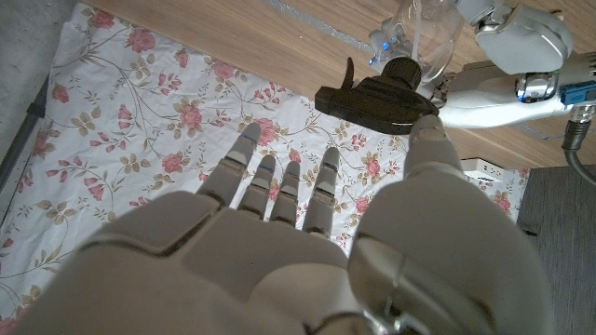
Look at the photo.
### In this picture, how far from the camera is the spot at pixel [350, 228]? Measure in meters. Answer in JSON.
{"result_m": 0.683}

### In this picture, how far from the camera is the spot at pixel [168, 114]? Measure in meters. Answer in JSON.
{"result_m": 0.557}

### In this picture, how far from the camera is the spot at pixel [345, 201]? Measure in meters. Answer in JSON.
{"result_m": 0.684}

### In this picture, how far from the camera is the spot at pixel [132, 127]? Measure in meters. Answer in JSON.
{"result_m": 0.532}

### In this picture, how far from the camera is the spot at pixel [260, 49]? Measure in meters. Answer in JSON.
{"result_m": 0.492}

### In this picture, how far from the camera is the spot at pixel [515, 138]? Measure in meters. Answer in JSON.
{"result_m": 0.568}

